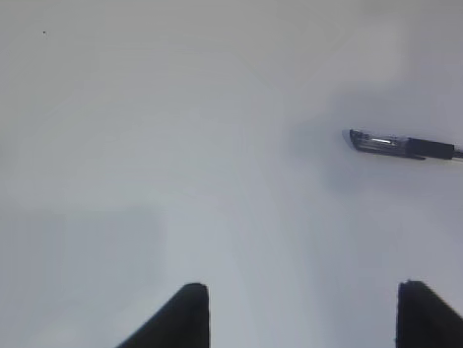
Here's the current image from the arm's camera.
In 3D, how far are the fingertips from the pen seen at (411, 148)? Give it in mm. 215 mm, roughly.
